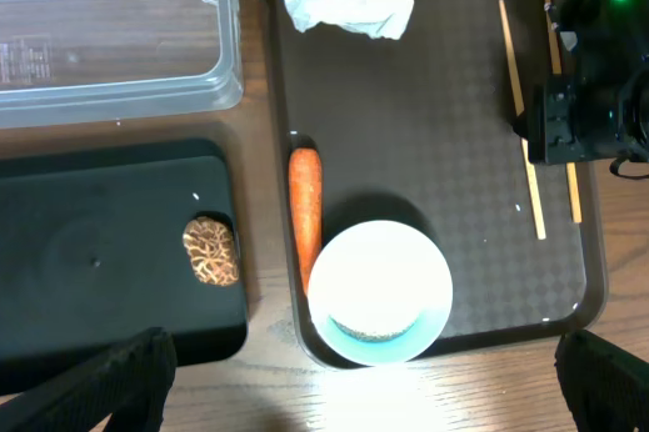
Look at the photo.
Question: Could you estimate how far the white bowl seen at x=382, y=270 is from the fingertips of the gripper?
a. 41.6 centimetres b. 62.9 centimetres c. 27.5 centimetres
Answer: c

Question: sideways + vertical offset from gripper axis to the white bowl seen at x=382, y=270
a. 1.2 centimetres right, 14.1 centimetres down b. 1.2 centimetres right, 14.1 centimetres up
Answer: a

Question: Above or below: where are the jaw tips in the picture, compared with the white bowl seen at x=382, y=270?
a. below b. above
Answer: a

